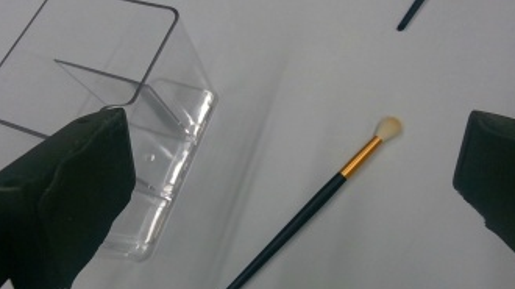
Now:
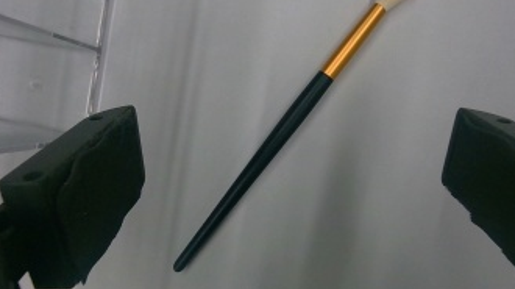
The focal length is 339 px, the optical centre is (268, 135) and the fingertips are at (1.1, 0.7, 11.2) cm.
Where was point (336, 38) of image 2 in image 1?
[350, 154]
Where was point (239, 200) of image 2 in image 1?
[272, 257]
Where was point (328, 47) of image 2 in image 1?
[344, 159]
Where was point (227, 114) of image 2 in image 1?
[272, 193]
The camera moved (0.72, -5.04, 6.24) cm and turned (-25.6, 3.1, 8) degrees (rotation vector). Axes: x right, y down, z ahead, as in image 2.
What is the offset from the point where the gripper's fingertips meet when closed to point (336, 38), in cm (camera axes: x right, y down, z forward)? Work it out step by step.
Same point in image 1: (350, 154)
Lens distortion: small
Without the rotation = (350, 154) rotated by (25.6, -3.1, -8) degrees = (328, -15)
Disparity in y = -15 - 38 = -53 px
Pixels from centre = -15 - 135 = -150 px
Depth = (focal length × move down - pixels from centre × move ahead) / disparity = (339 × (-5.04) - (-150) × 6.24) / (-53) = (-1708.56 - (-936)) / (-53) = -772.56 / (-53) = 14.6 cm
Right of the camera = (x - centre x) × depth / focal length = (336 - 268) × 14.6 / 339 = 2.9 cm
Down from the camera = (y - centre y) × depth / focal length = (38 - 135) × 14.6 / 339 = -4.2 cm
From the fingertips = (right, down, depth) - fingertips = (2.9, -4.2, 14.6) - (1.1, 0.7, 11.2) = (1.8, -4.9, 3.4) cm
Between the fingers? no
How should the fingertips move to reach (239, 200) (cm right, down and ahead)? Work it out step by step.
Same point in image 1: (272, 257)
Lens distortion: small
Without the rotation = (272, 257) rotated by (25.6, -3.1, -8) degrees = (259, 101)
Disparity in y = 101 - 200 = -99 px
Pixels from centre = 101 - 135 = -34 px
Depth = (focal length × move down - pixels from centre × move ahead) / disparity = (339 × (-5.04) - (-34) × 6.24) / (-99) = (-1708.56 - (-212.16)) / (-99) = -1496.4 / (-99) = 15.1 cm
Right of the camera = (x - centre x) × depth / focal length = (239 - 268) × 15.1 / 339 = -1.3 cm
Down from the camera = (y - centre y) × depth / focal length = (200 - 135) × 15.1 / 339 = 2.9 cm
From the fingertips = (right, down, depth) - fingertips = (-1.3, 2.9, 15.1) - (1.1, 0.7, 11.2) = (-2.4, 2.2, 3.9) cm
Between the fingers? no
